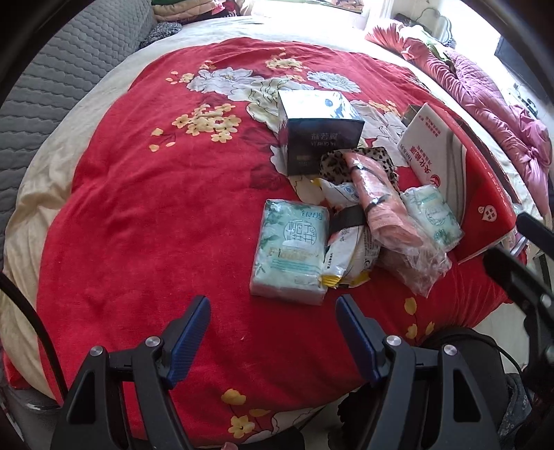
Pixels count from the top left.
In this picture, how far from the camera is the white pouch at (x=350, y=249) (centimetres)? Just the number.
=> 14.0
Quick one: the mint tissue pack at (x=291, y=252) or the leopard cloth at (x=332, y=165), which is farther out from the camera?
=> leopard cloth
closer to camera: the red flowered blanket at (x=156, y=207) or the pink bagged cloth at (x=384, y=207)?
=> pink bagged cloth
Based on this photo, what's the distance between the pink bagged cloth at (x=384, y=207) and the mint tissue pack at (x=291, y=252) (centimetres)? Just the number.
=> 7.1
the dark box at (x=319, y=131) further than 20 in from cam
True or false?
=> False
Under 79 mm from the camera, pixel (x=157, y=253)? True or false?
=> False
